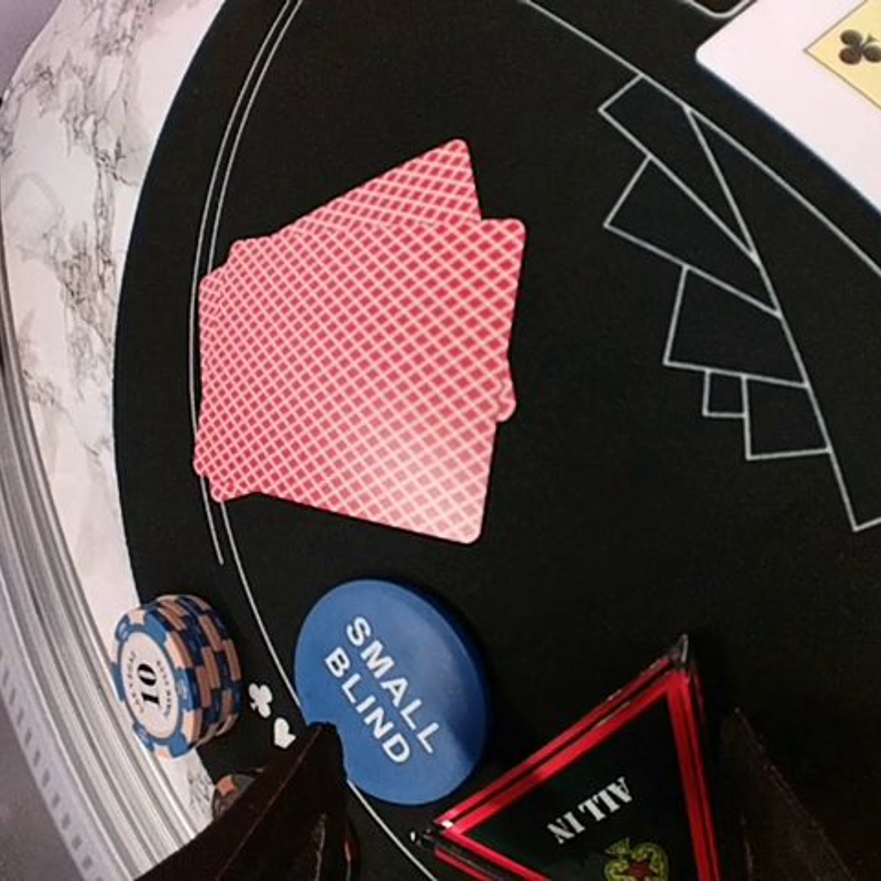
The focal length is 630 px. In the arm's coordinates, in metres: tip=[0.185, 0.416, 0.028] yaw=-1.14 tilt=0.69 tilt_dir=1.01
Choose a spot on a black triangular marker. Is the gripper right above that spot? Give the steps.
Black triangular marker: pixel (608, 802)
Going straight down, the gripper lands at: (556, 737)
Offset right in the picture ≈ 0.010 m
Offset up in the picture ≈ -0.011 m
Picture right, in the arm's axes = (cos(yaw), sin(yaw)) = (cos(-1.14), sin(-1.14)) = (0.418, -0.909)
Picture up, in the arm's axes = (-sin(yaw), cos(yaw)) = (0.909, 0.418)
Move = offset right × picture right + offset up × picture up = 0.010 × (0.418, -0.909) + (-0.011) × (0.909, 0.418) = (-0.006, -0.014) m
Goal = tip + move = (0.185, 0.416) + (-0.006, -0.014) = (0.179, 0.402) m
Distance to move = √((-0.006)² + (-0.014)²) = 0.015 m
Lined up (within 0.02 m)? 0.015 < 0.02, so yes
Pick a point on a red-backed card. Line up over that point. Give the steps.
Red-backed card: pixel (355, 404)
Going straight down, the gripper lands at: (556, 737)
Offset right in the picture ≈ -0.046 m
Offset up in the picture ≈ 0.063 m
Picture right, in the arm's axes = (cos(yaw), sin(yaw)) = (cos(-1.14), sin(-1.14)) = (0.418, -0.909)
Picture up, in the arm's axes = (-sin(yaw), cos(yaw)) = (0.909, 0.418)
Move = offset right × picture right + offset up × picture up = -0.046 × (0.418, -0.909) + 0.063 × (0.909, 0.418) = (0.038, 0.068) m
Goal = tip + move = (0.185, 0.416) + (0.038, 0.068) = (0.223, 0.484) m
Distance to move = √(0.038² + 0.068²) = 0.078 m
Lined up already (within 0.02 m)? 0.078 ≥ 0.02, so no
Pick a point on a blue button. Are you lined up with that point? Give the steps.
Blue button: pixel (388, 670)
Going straight down, the gripper lands at: (556, 737)
Offset right in the picture ≈ -0.036 m
Offset up in the picture ≈ 0.008 m
Picture right, in the arm's axes = (cos(yaw), sin(yaw)) = (cos(-1.14), sin(-1.14)) = (0.418, -0.909)
Picture up, in the arm's axes = (-sin(yaw), cos(yaw)) = (0.909, 0.418)
Move = offset right × picture right + offset up × picture up = -0.036 × (0.418, -0.909) + 0.008 × (0.909, 0.418) = (-0.008, 0.036) m
Goal = tip + move = (0.185, 0.416) + (-0.008, 0.036) = (0.177, 0.452) m
Distance to move = √((-0.008)² + 0.036²) = 0.037 m
Lined up (within 0.02 m)? 0.037 ≥ 0.02, so no
